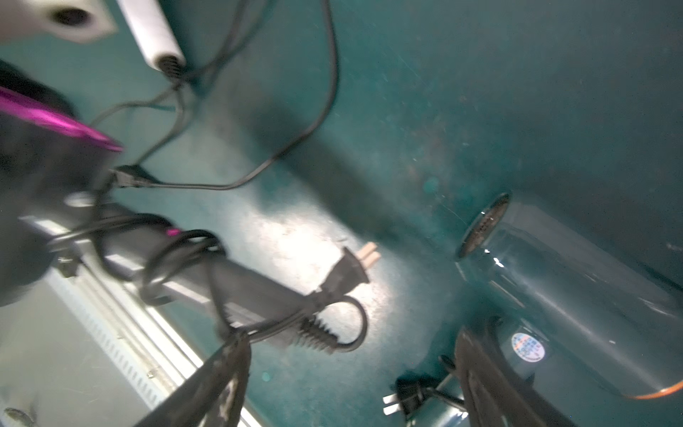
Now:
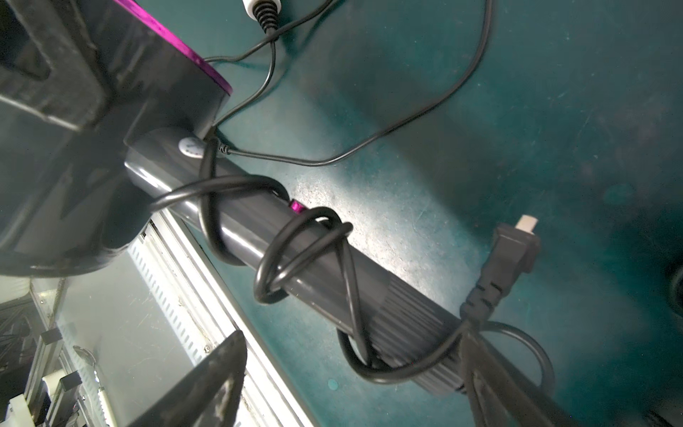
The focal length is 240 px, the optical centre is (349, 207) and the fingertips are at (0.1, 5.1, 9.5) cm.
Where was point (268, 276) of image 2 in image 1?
[146, 284]
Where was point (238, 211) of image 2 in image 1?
[125, 241]
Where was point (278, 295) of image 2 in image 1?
[165, 299]
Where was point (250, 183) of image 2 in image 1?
[132, 220]
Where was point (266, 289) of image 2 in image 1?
[147, 292]
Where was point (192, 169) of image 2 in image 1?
[85, 215]
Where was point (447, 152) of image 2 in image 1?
[323, 167]
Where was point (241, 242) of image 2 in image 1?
[125, 264]
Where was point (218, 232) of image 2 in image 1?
[105, 259]
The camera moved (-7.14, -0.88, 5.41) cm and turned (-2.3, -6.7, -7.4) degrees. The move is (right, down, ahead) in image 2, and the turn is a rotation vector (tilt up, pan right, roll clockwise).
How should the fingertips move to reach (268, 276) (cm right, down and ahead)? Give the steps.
Same point in image 1: (146, 284)
Lens distortion: small
Corrected for the turn = (146, 284) rotated by (2.3, 6.7, 7.4) degrees = (185, 245)
Disparity in x = 185 - 268 = -83 px
Pixels from centre = 185 - 349 = -164 px
Depth = (focal length * move right - pixels from centre * move ahead) / disparity = (240 * (-7.14) - (-164) * 5.41) / (-83) = (-1713.6 - (-887.24)) / (-83) = -826.36 / (-83) = 10.0 cm
Right of the camera ~ -3.4 cm
Down from the camera ~ 2.6 cm
Offset = (right, down, depth) - fingertips = (-3.4, 2.6, 10.0) - (0.1, 5.1, 9.5) = (-3.5, -2.5, 0.5) cm
If I closed now, would that point be between the fingertips? no
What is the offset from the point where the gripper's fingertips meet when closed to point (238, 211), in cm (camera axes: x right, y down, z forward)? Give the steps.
Same point in image 1: (125, 241)
Lens distortion: small
Corrected for the turn = (125, 241) rotated by (2.3, 6.7, 7.4) degrees = (171, 204)
Disparity in x = 171 - 238 = -67 px
Pixels from centre = 171 - 349 = -178 px
Depth = (focal length * move right - pixels from centre * move ahead) / disparity = (240 * (-7.14) - (-178) * 5.41) / (-67) = (-1713.6 - (-962.98)) / (-67) = -750.62 / (-67) = 11.2 cm
Right of the camera = (x - centre x) * depth / focal length = (238 - 349) * 11.2 / 240 = -5.2 cm
Down from the camera = (y - centre y) * depth / focal length = (211 - 207) * 11.2 / 240 = 0.2 cm
Offset = (right, down, depth) - fingertips = (-5.2, 0.2, 11.2) - (0.1, 5.1, 9.5) = (-5.3, -4.9, 1.7) cm
If I closed now, would that point be between the fingertips? no
